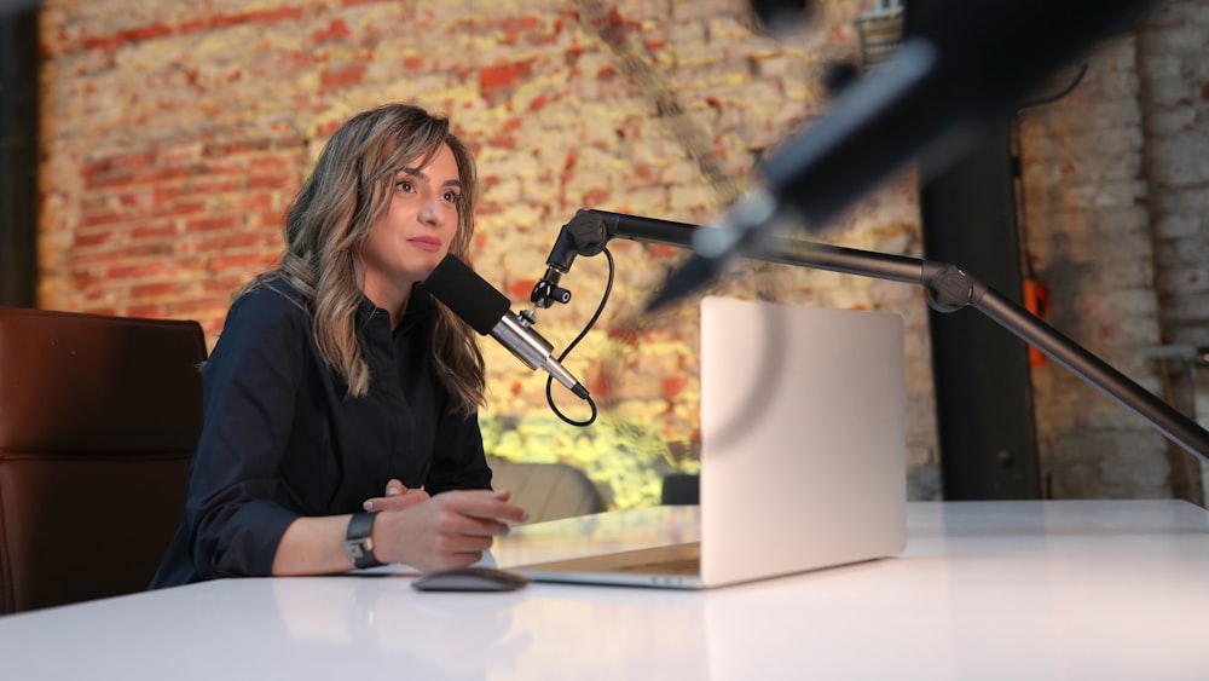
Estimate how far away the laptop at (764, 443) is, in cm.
75.2
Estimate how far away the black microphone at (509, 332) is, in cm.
90.0
